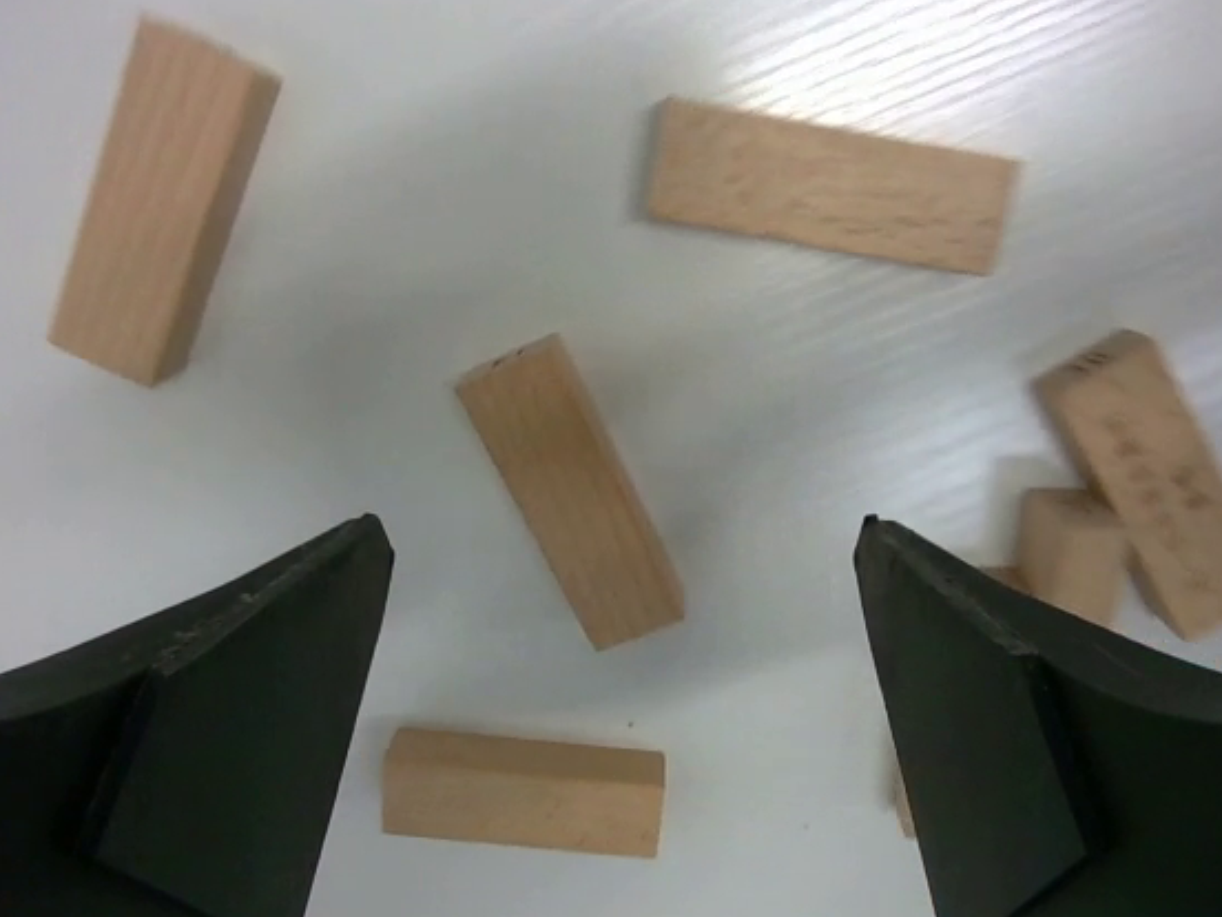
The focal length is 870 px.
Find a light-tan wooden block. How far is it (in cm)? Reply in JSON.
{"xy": [193, 102], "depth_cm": 17.7}
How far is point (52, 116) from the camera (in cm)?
19.0
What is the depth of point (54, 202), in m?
0.196
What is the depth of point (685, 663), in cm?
23.0
